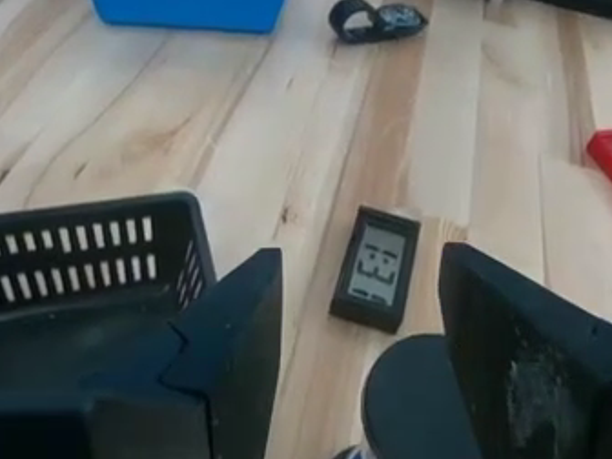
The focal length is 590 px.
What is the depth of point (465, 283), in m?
0.092
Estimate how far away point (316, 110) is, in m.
0.396
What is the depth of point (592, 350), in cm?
6.6
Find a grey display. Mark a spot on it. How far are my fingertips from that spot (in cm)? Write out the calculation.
Where the fingertips would meet: at (368, 268), depth ≈ 11.0 cm
Grey display: at (372, 286), depth ≈ 29.0 cm
Ahead = object depth − fingertip depth = 29.0 − 11.0 = 18.0 cm
Right of the fingertips ≈ 1.9 cm
Down from the fingertips ≈ 4.0 cm
Distance = √(ahead² + right² + down²) = √(18.0² + 1.9² + 4.0²) = 18.5 cm
